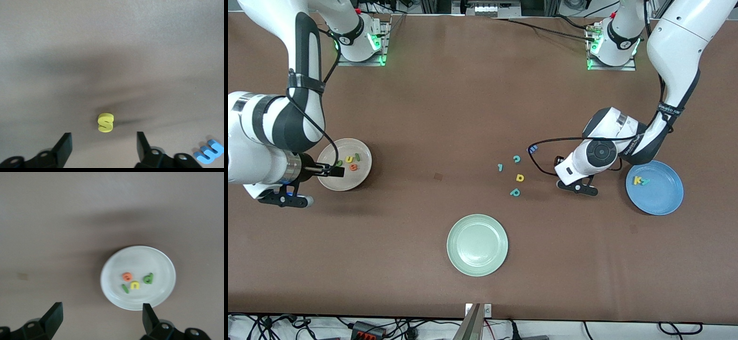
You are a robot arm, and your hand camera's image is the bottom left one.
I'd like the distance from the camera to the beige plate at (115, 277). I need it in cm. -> 38 cm
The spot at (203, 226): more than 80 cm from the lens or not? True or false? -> false
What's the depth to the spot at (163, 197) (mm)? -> 309 mm
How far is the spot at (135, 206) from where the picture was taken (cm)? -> 32 cm
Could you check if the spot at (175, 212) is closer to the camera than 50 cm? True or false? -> true
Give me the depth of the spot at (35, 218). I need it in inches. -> 13 in
